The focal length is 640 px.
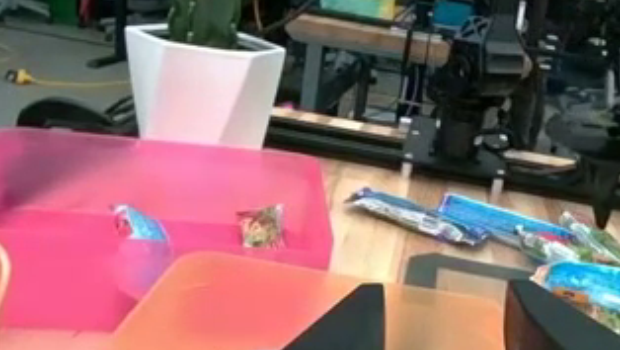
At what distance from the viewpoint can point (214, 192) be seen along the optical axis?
56.1 cm

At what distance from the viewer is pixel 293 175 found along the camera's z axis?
1.826 ft

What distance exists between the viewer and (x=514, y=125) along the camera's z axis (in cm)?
75.1

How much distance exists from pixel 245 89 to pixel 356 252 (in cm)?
17.8

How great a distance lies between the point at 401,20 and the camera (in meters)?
2.236

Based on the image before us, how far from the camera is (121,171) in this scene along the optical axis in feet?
1.819

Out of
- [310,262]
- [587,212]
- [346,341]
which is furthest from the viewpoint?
[587,212]

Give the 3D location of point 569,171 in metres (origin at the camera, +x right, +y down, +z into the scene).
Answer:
(0.306, -0.005, 0.724)

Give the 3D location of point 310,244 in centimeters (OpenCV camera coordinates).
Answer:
(0.2, 5.3, 49.0)

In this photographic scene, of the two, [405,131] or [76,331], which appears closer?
[76,331]

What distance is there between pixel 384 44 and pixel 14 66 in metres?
3.422

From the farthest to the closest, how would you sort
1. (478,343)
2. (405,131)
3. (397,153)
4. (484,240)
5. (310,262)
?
(405,131) > (397,153) > (484,240) > (310,262) > (478,343)

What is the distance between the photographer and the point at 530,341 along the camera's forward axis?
85mm

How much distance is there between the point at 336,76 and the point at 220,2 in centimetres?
211.4

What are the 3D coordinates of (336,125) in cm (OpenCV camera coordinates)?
(3.9, -6.7, 88.7)

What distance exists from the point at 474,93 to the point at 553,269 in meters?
0.262

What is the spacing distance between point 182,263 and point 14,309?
0.117 metres

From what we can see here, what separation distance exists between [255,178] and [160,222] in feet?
0.284

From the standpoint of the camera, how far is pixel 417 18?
2.225m

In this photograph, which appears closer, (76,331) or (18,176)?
(76,331)

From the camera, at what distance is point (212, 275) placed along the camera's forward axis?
368 mm

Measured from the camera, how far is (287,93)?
9.722 ft

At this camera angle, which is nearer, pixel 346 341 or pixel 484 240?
pixel 346 341
